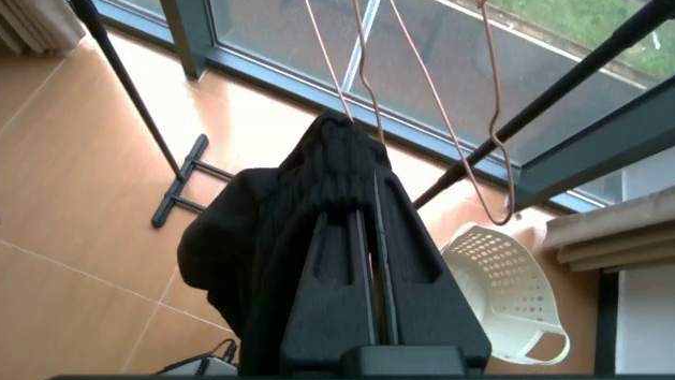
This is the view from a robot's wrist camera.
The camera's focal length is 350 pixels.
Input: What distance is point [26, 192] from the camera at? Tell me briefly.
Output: The distance between the lens and point [26, 192] is 119.6 cm.
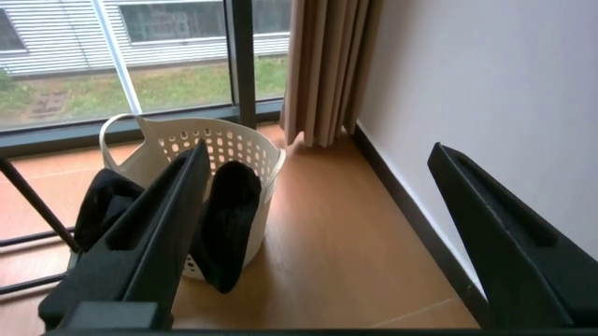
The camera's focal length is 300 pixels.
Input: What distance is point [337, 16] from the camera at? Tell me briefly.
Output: The distance between the lens and point [337, 16] is 94.8 cm.
